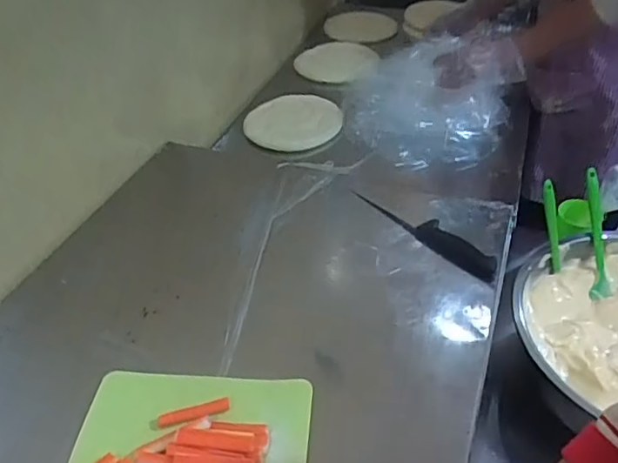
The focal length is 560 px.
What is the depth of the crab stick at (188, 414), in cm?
58.8
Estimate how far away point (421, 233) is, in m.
0.785
